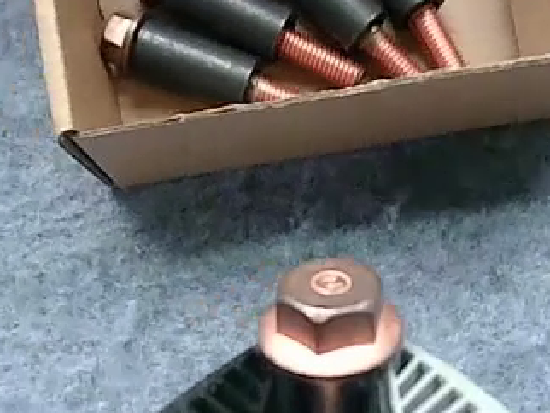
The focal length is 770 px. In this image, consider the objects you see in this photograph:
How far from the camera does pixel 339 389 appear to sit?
113mm

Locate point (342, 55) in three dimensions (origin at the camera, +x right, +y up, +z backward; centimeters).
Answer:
(2.0, 4.5, -23.2)

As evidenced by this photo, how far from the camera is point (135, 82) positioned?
0.786 feet

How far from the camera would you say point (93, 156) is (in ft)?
0.669

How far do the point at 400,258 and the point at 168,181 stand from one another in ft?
0.240

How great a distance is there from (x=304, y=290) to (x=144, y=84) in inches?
5.55

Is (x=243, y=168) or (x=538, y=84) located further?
(x=243, y=168)

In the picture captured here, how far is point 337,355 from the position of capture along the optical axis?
0.114m

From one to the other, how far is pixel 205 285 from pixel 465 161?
8.7cm

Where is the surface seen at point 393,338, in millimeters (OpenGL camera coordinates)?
(18, -20, -116)

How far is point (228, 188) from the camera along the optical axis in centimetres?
23.4

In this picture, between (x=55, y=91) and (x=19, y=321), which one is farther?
(x=19, y=321)

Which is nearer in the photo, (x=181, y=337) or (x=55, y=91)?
(x=55, y=91)

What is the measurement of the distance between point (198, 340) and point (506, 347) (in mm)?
90

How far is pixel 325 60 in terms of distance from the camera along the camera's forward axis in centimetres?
22.8

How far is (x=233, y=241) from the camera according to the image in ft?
0.758

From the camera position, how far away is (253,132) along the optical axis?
206mm
